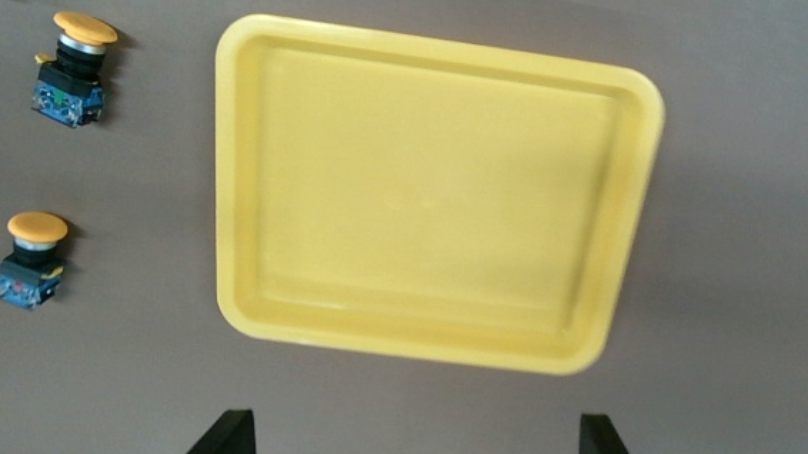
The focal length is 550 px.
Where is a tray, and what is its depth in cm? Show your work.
Pixel: (428, 194)
Edge pixels: (216, 170), (636, 230)
Span in the image = √((636 - 216)² + (230 - 170)²) = 424 px
Physical span ≈ 33.6 cm
Depth = focal length · physical span / span in the image = 550 · 33.6 / 424 = 43.6 cm
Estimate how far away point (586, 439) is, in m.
0.14
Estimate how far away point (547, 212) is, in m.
0.47
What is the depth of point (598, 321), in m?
0.48
